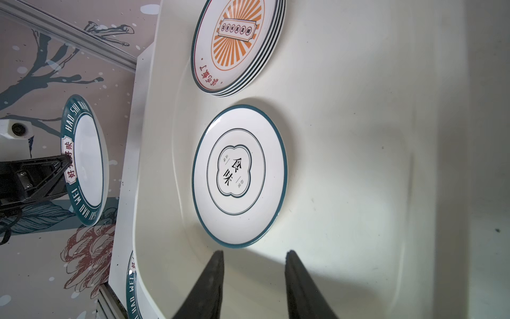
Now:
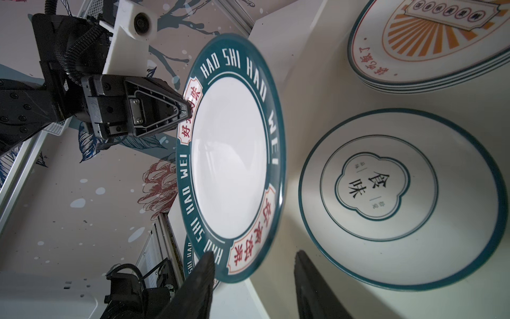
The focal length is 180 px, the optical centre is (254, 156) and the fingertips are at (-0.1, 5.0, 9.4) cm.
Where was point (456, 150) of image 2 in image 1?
[261, 124]
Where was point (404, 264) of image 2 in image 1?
[257, 219]
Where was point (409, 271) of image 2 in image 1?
[262, 222]
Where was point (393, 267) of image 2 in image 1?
[256, 224]
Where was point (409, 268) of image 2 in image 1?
[262, 220]
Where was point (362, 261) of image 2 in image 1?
[242, 231]
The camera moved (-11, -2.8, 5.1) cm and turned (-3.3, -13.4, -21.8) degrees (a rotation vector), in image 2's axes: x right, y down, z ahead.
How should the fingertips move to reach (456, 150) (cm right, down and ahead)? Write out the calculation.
Same point in image 1: (261, 124)
Lens distortion: small
Without the rotation = (261, 124) rotated by (3.3, 13.4, 21.8) degrees = (318, 125)
Parallax in x = 318 - 456 = -138 px
Pixels from centre = 318 - 254 = 64 px
Depth = (focal length * move right - pixels from centre * move ahead) / parallax = (180 * (-11) - 64 * 5.1) / (-138) = (-1980 - 326.4) / (-138) = -2306.4 / (-138) = 16.7 cm
Right of the camera ≈ 18.9 cm
Down from the camera ≈ -0.6 cm
From the fingertips = (right, down, depth) - fingertips = (18.9, -0.6, 16.7) - (-0.1, 5.0, 9.4) = (19.0, -5.6, 7.3) cm
Between the fingers? no
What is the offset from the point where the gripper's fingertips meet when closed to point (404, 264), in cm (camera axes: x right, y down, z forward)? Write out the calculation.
Same point in image 1: (257, 219)
Lens distortion: small
Without the rotation = (257, 219) rotated by (3.3, 13.4, 21.8) degrees = (277, 213)
Parallax in x = 277 - 404 = -127 px
Pixels from centre = 277 - 254 = 23 px
Depth = (focal length * move right - pixels from centre * move ahead) / parallax = (180 * (-11) - 23 * 5.1) / (-127) = (-1980 - 117.3) / (-127) = -2097.3 / (-127) = 16.5 cm
Right of the camera ≈ 13.8 cm
Down from the camera ≈ 9.3 cm
From the fingertips = (right, down, depth) - fingertips = (13.8, 9.3, 16.5) - (-0.1, 5.0, 9.4) = (13.9, 4.3, 7.1) cm
Between the fingers? no
